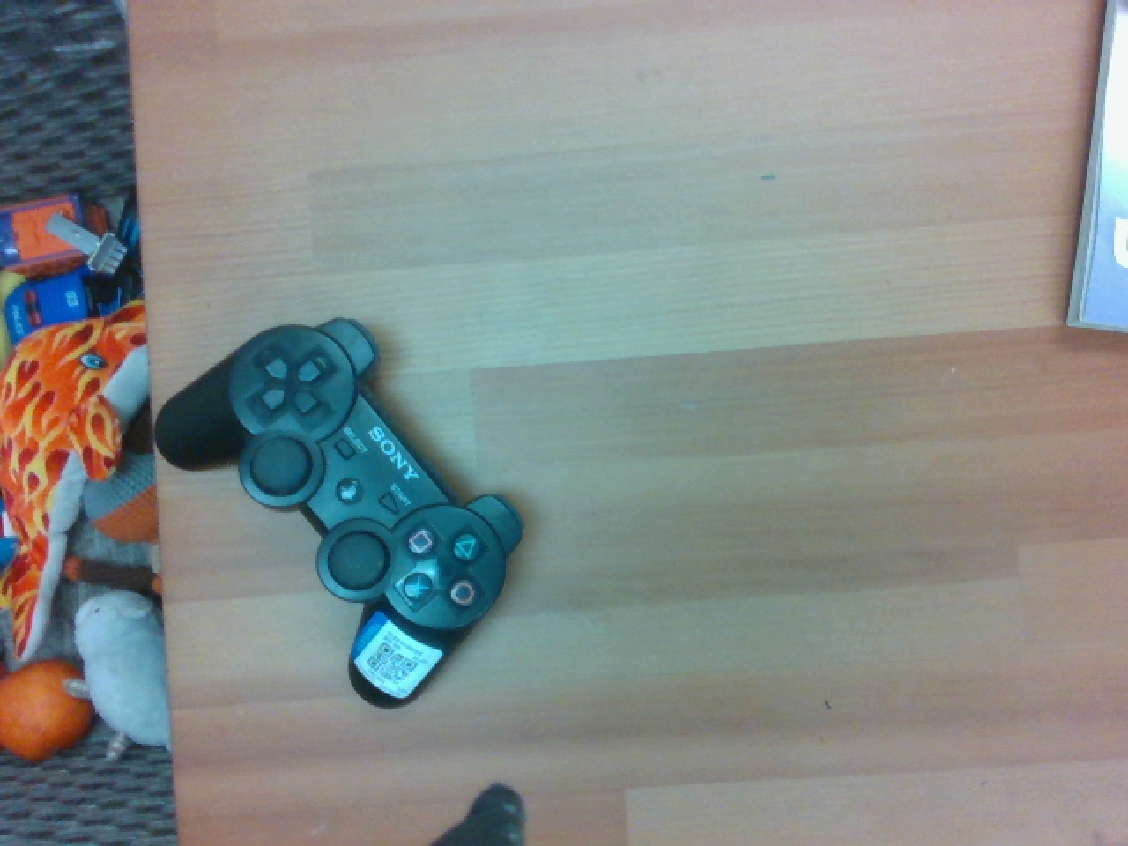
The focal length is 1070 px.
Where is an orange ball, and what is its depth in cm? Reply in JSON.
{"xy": [44, 721], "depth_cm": 83.4}
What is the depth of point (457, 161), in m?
0.45
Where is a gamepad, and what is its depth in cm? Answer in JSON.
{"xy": [288, 409], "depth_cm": 40.3}
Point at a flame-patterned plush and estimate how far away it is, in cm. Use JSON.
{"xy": [76, 378], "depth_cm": 81.7}
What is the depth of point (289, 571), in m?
0.45
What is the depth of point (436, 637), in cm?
41.0
